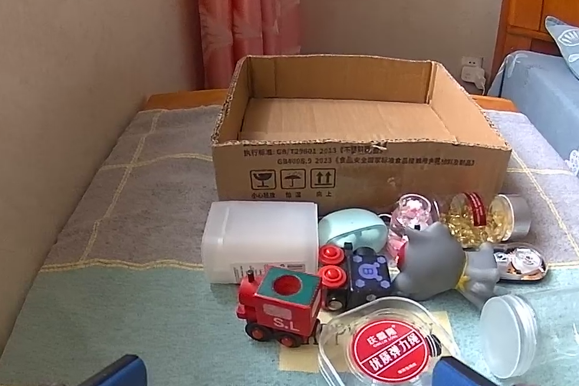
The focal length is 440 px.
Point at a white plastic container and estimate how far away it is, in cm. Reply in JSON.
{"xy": [254, 236], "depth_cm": 31.6}
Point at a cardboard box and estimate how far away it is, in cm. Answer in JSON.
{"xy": [349, 129], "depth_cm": 48.5}
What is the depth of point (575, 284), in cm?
32.4
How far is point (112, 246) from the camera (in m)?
0.367
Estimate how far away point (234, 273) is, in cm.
32.0
